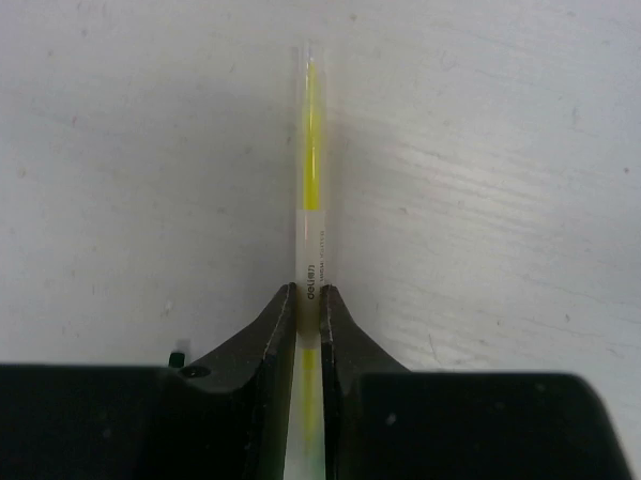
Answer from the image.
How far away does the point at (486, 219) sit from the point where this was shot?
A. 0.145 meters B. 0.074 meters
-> A. 0.145 meters
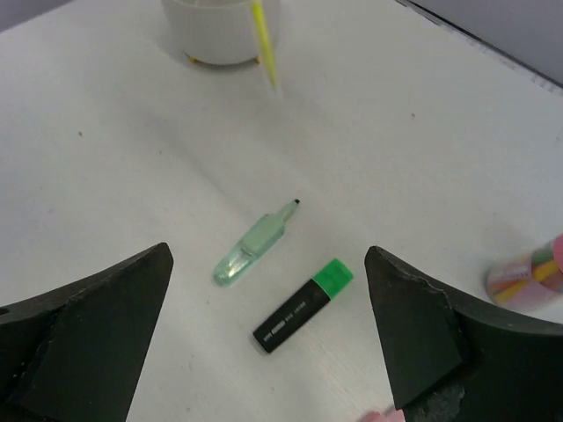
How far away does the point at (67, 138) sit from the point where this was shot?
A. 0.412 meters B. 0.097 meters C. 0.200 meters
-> A. 0.412 meters
